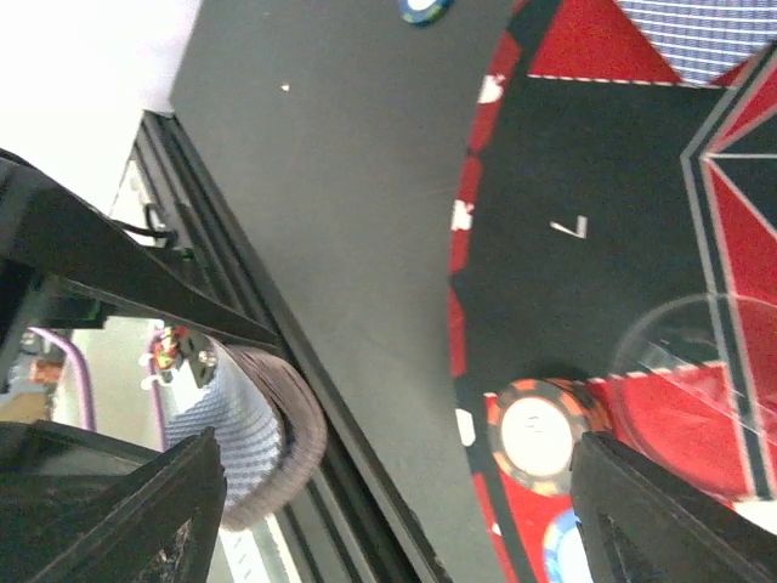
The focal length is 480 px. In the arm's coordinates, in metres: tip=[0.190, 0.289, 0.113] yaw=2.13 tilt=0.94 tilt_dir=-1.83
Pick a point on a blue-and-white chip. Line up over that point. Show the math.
Blue-and-white chip: at (565, 558)
Spot straight below the gripper: (583, 425)
Gap right in the picture ≈ -0.009 m
Gap up in the picture ≈ -0.045 m
Picture right, in the arm's axes = (cos(yaw), sin(yaw)) = (cos(2.13), sin(2.13)) = (-0.531, 0.848)
Picture up, in the arm's axes = (-sin(yaw), cos(yaw)) = (-0.848, -0.531)
Move = gap right · picture right + gap up · picture up = -0.009 · (-0.531, 0.848) + (-0.045) · (-0.848, -0.531) = (0.043, 0.016) m
Target = tip + move = (0.190, 0.289) + (0.043, 0.016) = (0.233, 0.305) m
Length of the move = √(0.043² + 0.016²) = 0.046 m
Lined up before moving (within 0.02 m)? 0.046 ≥ 0.02, so no
